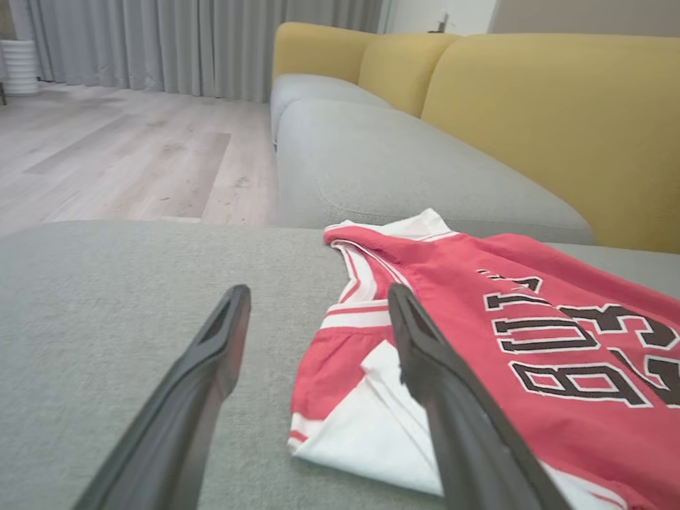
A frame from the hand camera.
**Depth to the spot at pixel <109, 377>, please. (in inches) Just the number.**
7.3

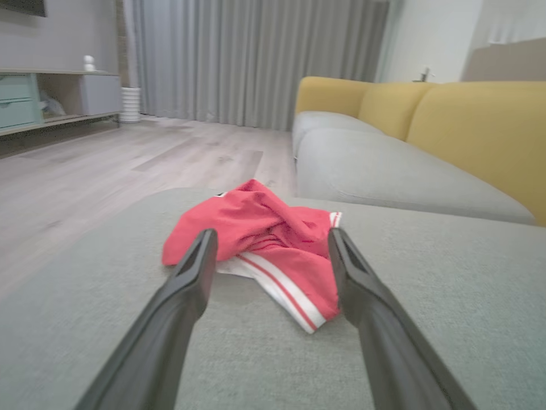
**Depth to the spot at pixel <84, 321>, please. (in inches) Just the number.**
8.7

